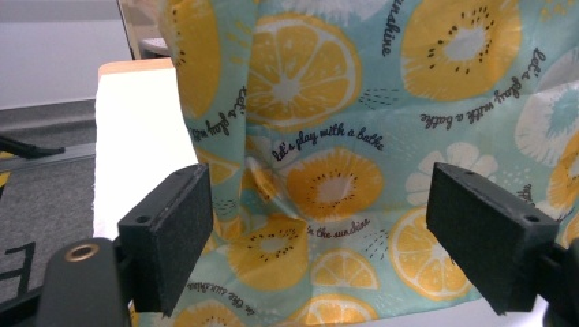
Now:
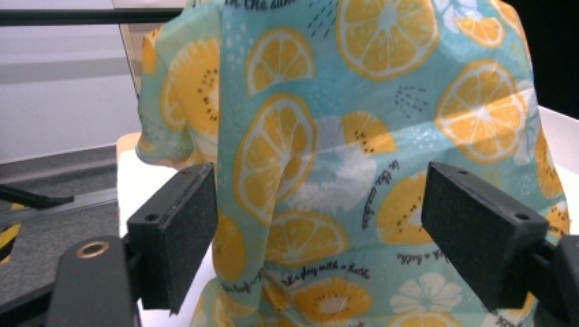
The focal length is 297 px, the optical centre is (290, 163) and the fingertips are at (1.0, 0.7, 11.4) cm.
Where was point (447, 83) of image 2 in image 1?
out of view
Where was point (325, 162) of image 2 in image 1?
out of view
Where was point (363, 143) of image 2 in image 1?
out of view
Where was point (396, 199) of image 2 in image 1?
[432, 11]
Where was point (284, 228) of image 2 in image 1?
[276, 40]
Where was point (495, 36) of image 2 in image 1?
out of view
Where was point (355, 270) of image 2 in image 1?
[366, 137]
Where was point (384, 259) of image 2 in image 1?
[404, 121]
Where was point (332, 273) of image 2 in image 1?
[336, 140]
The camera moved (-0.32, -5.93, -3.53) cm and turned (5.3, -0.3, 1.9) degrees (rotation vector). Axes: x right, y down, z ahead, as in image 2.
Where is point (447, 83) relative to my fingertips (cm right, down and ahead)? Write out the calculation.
Match in image 1: out of view, so can't triangulate
Estimated depth ≈ 13.8 cm
Right of the camera = (x − centre x) × depth / focal length = (447 − 290) × 13.8 / 297 = 7.3 cm
Down from the camera = (y − centre y) × depth / focal length = (83 − 163) × 13.8 / 297 = -3.7 cm
From the fingertips = (right, down, depth) − fingertips = (7.3, -3.7, 13.8) − (1.0, 0.7, 11.4) = (6.3, -4.4, 2.4) cm
Between the fingers? no
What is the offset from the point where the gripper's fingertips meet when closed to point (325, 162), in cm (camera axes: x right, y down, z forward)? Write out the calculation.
Match in image 1: out of view, so can't triangulate
Estimated depth ≈ 13.3 cm
Right of the camera = (x − centre x) × depth / focal length = (325 − 290) × 13.3 / 297 = 1.6 cm
Down from the camera = (y − centre y) × depth / focal length = (162 − 163) × 13.3 / 297 = 0.0 cm
From the fingertips = (right, down, depth) − fingertips = (1.6, 0.0, 13.3) − (1.0, 0.7, 11.4) = (0.6, -0.7, 1.9) cm
Between the fingers? no
